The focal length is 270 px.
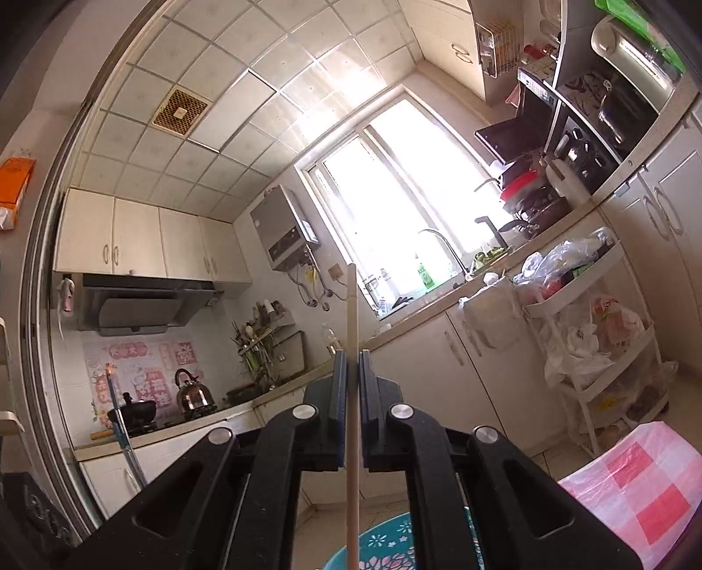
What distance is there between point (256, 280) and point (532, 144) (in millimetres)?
2098

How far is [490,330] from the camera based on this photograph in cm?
75.1

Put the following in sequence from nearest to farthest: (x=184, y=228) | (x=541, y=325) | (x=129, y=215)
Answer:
(x=541, y=325), (x=129, y=215), (x=184, y=228)

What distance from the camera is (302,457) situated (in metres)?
0.066

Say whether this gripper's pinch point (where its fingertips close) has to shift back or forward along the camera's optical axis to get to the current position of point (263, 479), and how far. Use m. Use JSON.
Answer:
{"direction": "back", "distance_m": 0.078}

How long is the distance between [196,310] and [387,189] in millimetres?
1564

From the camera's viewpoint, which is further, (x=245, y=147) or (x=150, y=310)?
(x=245, y=147)

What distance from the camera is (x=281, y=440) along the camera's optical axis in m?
0.066

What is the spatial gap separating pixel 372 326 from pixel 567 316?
1.184 m

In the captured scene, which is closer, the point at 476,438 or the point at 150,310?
the point at 476,438

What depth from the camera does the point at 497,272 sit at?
823 mm

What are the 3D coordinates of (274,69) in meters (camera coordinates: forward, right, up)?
(1.114, -0.453, 1.306)

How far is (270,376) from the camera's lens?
1.717m

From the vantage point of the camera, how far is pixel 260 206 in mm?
1863

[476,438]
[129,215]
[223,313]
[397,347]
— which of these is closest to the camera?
[476,438]

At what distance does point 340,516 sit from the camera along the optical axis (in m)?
1.033

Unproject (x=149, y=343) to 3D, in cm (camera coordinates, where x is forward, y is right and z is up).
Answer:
(143.3, -138.0, -33.7)

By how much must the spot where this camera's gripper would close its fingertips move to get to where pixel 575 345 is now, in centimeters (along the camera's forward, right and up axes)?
(40.2, 59.6, -10.2)

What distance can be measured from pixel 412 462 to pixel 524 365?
3.102 ft

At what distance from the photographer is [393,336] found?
1018mm

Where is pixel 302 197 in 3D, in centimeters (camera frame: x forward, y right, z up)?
(191.1, -37.3, 71.9)

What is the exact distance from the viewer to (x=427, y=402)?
94.8cm

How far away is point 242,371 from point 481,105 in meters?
2.517

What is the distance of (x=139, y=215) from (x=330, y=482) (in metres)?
2.040

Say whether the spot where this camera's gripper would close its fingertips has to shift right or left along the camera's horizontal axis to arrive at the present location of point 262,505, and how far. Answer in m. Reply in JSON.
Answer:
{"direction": "left", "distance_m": 0.021}

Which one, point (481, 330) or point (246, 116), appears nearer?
point (481, 330)

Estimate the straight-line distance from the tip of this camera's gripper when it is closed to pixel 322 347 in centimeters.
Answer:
166.0
